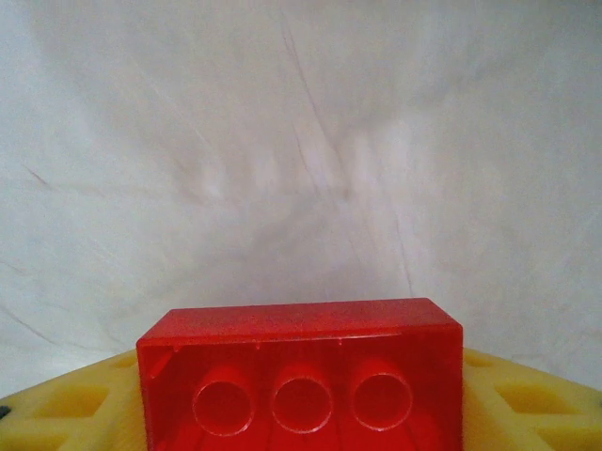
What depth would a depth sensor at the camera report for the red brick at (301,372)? 7.1cm
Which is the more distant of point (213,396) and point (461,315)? point (461,315)
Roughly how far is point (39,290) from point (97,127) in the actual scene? 5.5cm
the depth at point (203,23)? 11.6cm
